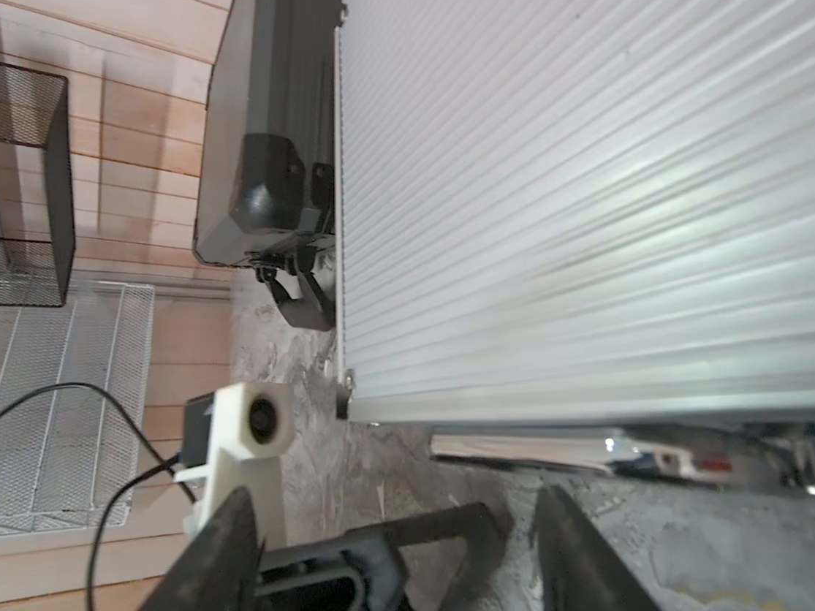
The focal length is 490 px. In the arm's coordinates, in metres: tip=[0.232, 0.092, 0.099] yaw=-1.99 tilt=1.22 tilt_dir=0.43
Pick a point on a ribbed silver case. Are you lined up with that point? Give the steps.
Ribbed silver case: at (713, 67)
Spot straight below the gripper: (539, 496)
Gap right in the picture ≈ 0.047 m
Gap up in the picture ≈ 0.074 m
Picture right, in the arm's axes = (cos(yaw), sin(yaw)) = (cos(-1.99), sin(-1.99)) = (-0.407, -0.913)
Picture up, in the arm's axes = (-sin(yaw), cos(yaw)) = (0.913, -0.407)
Move = gap right × picture right + gap up × picture up = 0.047 × (-0.407, -0.913) + 0.074 × (0.913, -0.407) = (0.048, -0.073) m
Goal = tip + move = (0.232, 0.092) + (0.048, -0.073) = (0.280, 0.019) m
Length of the move = √(0.048² + (-0.073)²) = 0.087 m
Lined up (within 0.02 m)? 0.087 ≥ 0.02, so no
